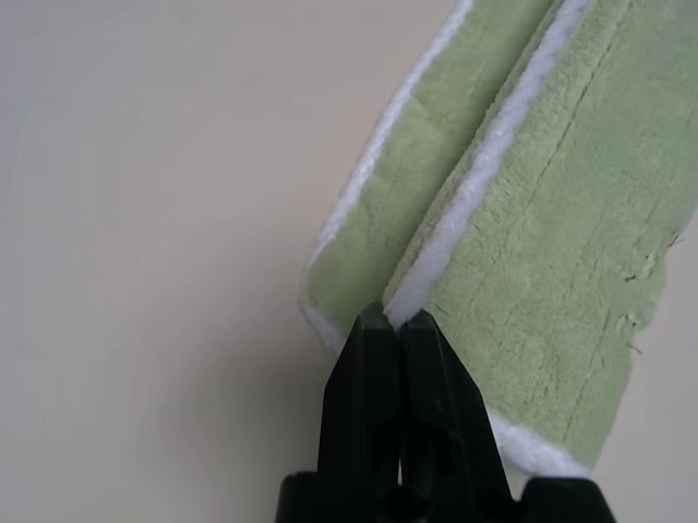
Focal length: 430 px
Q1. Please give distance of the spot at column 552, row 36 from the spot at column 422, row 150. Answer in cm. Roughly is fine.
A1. 6 cm

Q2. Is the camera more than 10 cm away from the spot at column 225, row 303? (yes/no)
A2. Yes

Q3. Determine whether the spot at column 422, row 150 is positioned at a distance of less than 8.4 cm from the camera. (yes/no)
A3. No

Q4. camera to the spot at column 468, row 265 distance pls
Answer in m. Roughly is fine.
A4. 0.15 m

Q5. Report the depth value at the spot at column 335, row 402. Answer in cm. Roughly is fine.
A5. 8 cm

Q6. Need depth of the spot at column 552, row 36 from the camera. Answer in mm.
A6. 159 mm

